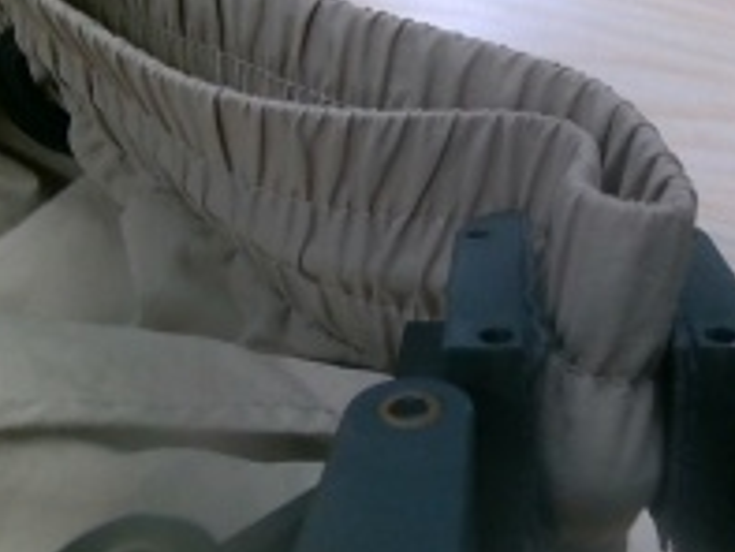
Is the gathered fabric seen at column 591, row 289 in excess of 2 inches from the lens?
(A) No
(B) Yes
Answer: B
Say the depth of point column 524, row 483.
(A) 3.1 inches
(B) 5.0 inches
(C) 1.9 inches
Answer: A
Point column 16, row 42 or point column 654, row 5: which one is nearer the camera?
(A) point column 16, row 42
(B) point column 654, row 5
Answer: A
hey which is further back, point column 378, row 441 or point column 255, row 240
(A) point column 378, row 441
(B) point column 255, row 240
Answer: B
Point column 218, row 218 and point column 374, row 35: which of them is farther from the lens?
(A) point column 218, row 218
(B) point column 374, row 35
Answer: A
